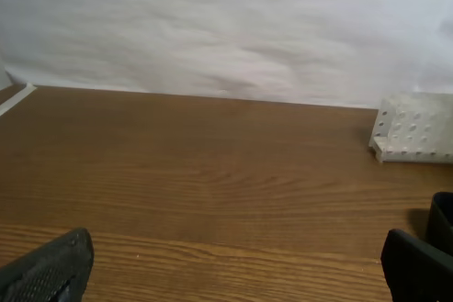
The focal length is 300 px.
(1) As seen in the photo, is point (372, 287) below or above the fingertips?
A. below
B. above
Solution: A. below
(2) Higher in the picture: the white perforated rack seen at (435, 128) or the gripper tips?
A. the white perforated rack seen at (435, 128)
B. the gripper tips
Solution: A. the white perforated rack seen at (435, 128)
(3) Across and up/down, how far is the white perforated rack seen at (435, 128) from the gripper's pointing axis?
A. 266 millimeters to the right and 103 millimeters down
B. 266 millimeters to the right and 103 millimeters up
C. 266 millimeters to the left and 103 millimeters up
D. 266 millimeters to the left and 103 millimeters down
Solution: A. 266 millimeters to the right and 103 millimeters down
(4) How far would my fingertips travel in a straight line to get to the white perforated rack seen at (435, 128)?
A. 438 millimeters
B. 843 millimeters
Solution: A. 438 millimeters
